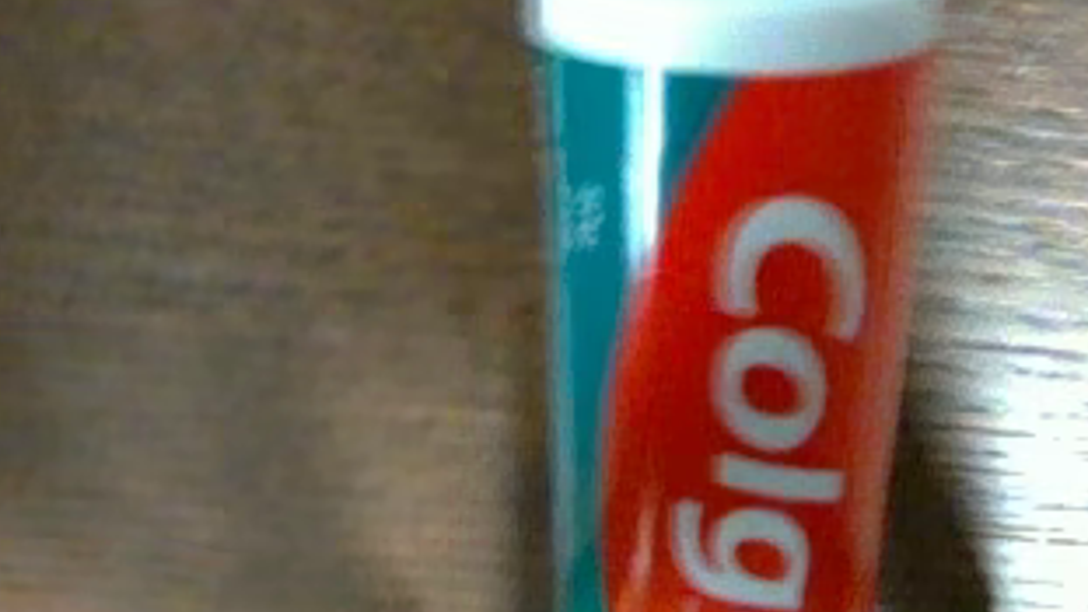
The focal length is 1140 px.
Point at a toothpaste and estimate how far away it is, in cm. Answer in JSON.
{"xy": [729, 22], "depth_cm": 5.4}
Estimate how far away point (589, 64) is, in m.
0.058
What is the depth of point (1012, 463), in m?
0.090
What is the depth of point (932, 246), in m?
0.082
